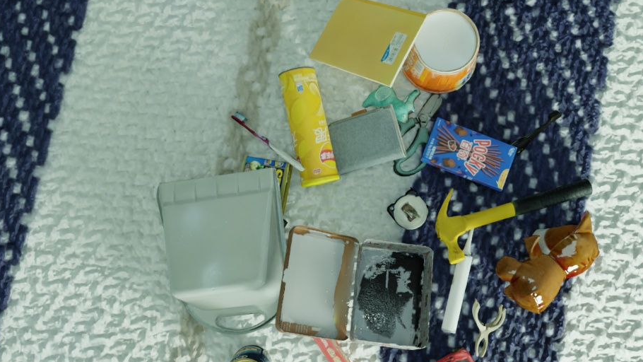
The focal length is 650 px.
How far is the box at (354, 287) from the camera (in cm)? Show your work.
Edges: (281, 277), (429, 300)
Physical size across the line of sight ≈ 25.7 cm
Size in the image = sqrt((429 - 281)^2 + (300 - 277)^2) = 150 px
Distance = focal length * physical size / size in the image = 650 * 25.7 / 150 = 111.4 cm
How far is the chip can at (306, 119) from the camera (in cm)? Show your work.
Edges: (295, 68), (321, 184)
Physical size across the line of sight ≈ 21.7 cm
Size in the image = sqrt((321 - 295)^2 + (184 - 68)^2) = 119 px
Distance = focal length * physical size / size in the image = 650 * 21.7 / 119 = 118.5 cm
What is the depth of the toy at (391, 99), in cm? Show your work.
Edges: (370, 92), (414, 111)
Physical size across the line of sight ≈ 8.8 cm
Size in the image = sqrt((414 - 370)^2 + (111 - 92)^2) = 48 px
Distance = focal length * physical size / size in the image = 650 * 8.8 / 48 = 119.2 cm
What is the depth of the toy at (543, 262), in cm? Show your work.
Edges: (504, 293), (591, 221)
Physical size across the line of sight ≈ 20.3 cm
Size in the image = sqrt((591 - 504)^2 + (293 - 221)^2) = 113 px
Distance = focal length * physical size / size in the image = 650 * 20.3 / 113 = 116.8 cm
